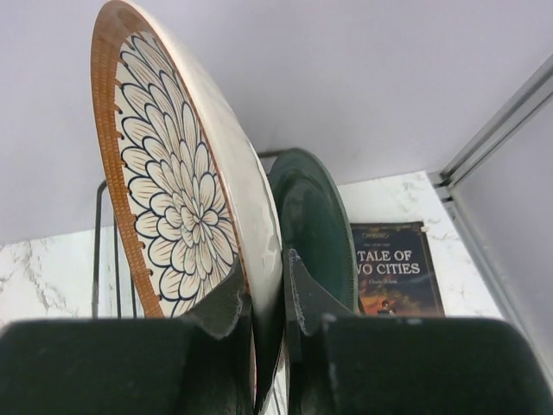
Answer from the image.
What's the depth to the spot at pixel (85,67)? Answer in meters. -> I'd say 0.262 meters.
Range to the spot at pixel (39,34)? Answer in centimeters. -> Maybe 23.1 centimeters.
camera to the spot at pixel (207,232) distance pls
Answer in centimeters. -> About 19.7 centimeters from the camera.
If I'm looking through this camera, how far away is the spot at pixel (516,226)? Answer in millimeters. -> 511 millimeters or so.
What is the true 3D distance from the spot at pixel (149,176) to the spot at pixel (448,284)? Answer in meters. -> Straight line: 0.448 meters.
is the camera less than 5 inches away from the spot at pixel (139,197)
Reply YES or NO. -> NO
